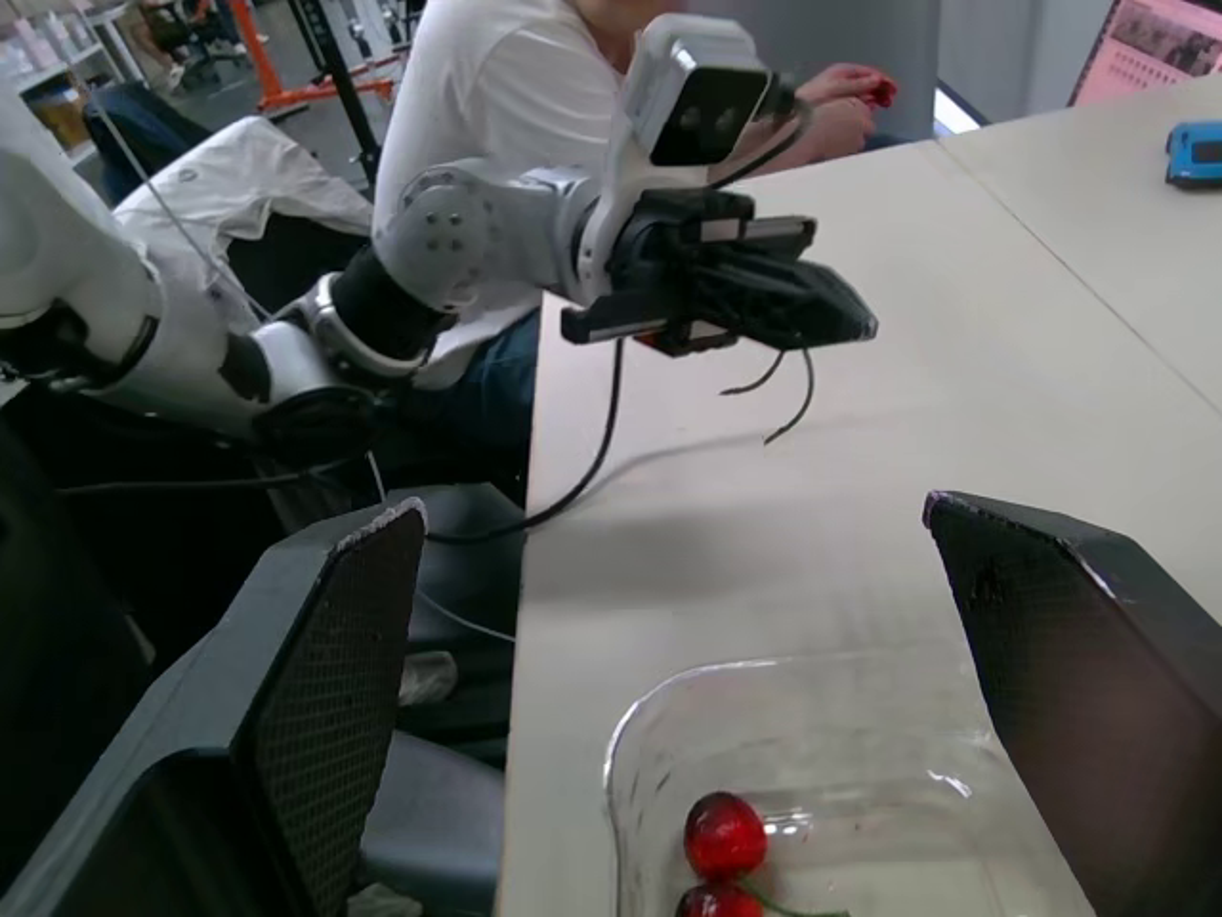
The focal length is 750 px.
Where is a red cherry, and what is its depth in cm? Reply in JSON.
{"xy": [722, 835], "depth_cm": 27.6}
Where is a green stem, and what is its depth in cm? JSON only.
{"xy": [749, 887], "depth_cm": 28.4}
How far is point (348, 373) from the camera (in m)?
0.40
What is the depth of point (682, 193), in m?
0.30
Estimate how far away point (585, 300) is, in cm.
32.8
